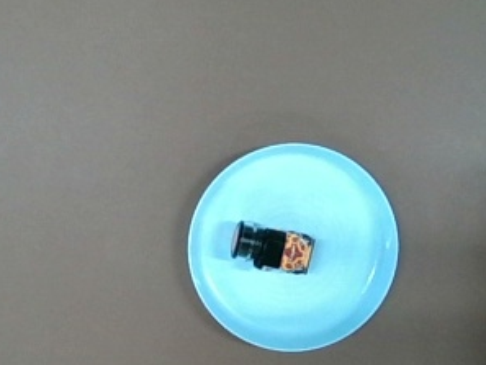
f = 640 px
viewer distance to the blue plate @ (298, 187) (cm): 56.6
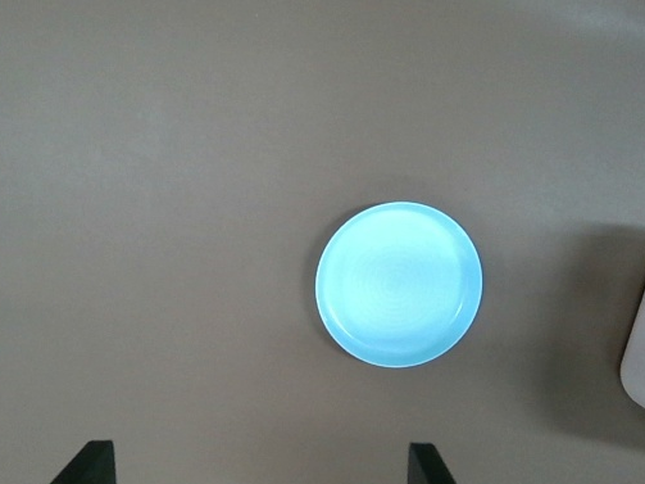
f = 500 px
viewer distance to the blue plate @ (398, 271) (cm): 56.0
